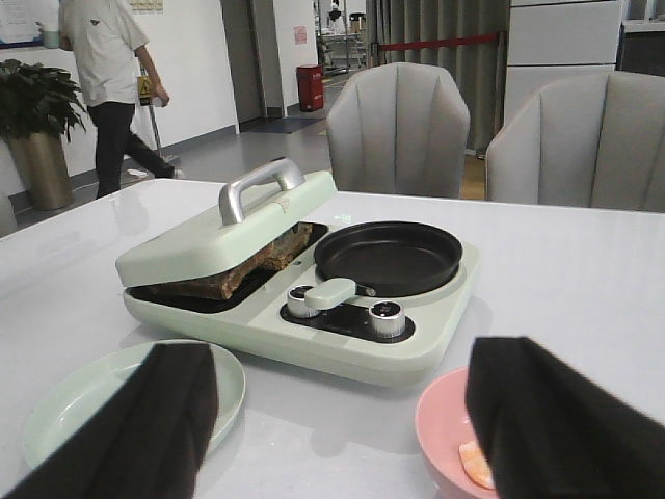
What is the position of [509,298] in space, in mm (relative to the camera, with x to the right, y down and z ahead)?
(212, 72, 605)

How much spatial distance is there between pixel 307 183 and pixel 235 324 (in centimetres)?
20.1

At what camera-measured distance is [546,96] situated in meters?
1.259

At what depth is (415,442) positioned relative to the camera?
41.3 centimetres

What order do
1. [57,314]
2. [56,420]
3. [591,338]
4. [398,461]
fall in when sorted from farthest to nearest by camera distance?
[57,314] > [591,338] > [56,420] > [398,461]

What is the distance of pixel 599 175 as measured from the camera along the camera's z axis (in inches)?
48.84

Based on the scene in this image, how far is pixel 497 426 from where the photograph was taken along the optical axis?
0.287ft

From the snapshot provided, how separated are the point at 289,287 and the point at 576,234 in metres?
0.464

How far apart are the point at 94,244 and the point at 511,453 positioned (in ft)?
2.888

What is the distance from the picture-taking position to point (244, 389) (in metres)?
0.450

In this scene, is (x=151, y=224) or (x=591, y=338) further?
(x=151, y=224)

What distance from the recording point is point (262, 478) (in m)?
0.390

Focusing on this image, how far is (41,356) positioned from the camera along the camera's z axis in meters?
0.570

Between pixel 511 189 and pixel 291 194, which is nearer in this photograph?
pixel 291 194

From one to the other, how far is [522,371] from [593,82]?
1356mm

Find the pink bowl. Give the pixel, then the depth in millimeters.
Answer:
(442, 438), 378 millimeters

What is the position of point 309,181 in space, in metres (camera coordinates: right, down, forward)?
(-0.025, -0.068, 0.615)

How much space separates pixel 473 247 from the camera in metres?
0.602
